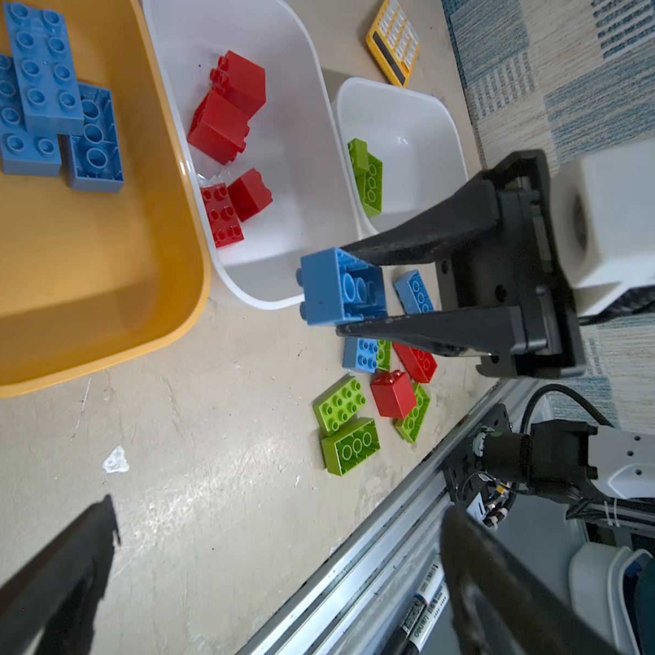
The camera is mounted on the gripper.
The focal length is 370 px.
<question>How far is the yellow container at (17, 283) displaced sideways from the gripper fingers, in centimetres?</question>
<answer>16.3 left</answer>
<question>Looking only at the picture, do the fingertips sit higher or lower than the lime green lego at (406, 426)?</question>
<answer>lower</answer>
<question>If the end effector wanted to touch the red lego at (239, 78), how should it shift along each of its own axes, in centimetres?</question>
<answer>2.9 left, 11.9 up, 31.5 forward</answer>
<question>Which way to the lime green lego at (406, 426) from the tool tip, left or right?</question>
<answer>right</answer>
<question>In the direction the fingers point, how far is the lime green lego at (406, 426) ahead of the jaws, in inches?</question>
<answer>10.8</answer>
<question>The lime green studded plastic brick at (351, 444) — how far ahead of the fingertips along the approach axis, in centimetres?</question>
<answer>21.3</answer>
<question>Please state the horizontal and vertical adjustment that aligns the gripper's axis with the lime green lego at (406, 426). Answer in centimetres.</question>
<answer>15.8 right, 21.9 down</answer>
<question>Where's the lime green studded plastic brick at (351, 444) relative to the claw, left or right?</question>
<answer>right</answer>
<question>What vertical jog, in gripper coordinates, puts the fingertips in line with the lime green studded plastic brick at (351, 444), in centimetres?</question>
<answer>18.5 down</answer>
